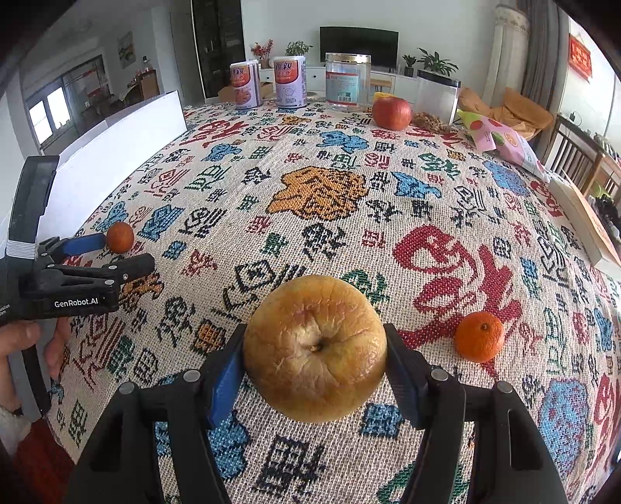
From the viewpoint of this photo, the patterned woven tablecloth at x=321, y=202 is 21.7 centimeters away.
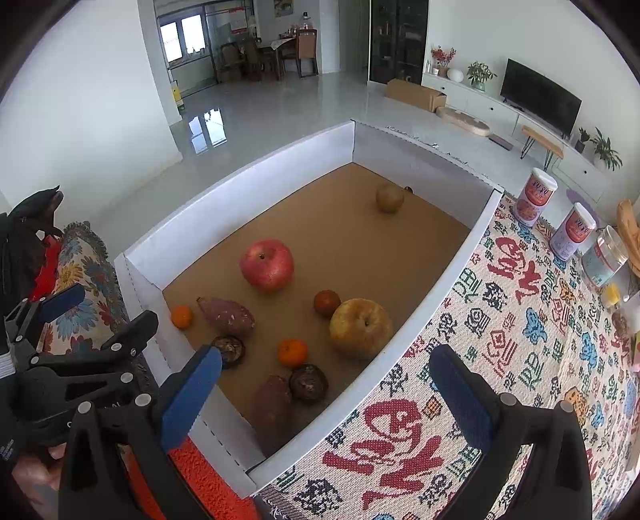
From the viewpoint of this photo, the red apple at x=267, y=265 is 26.2 centimeters away.
